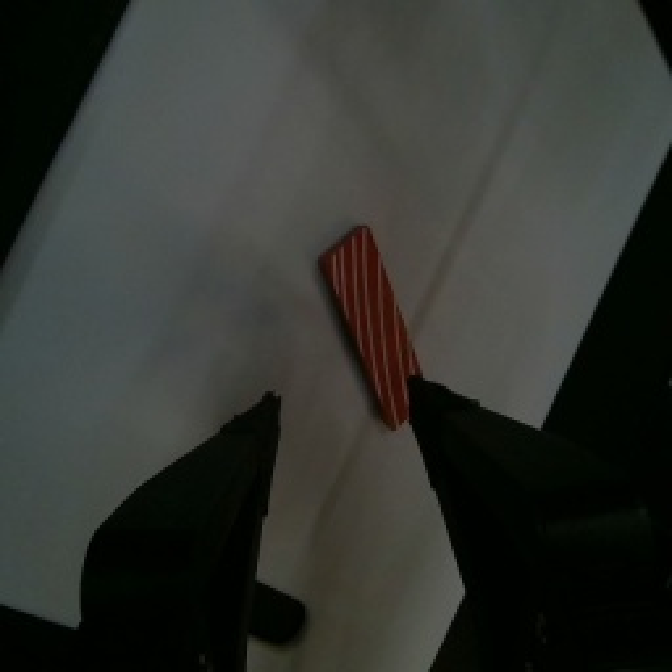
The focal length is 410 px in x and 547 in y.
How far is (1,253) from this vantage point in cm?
13.6

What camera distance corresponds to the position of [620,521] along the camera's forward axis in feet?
0.236
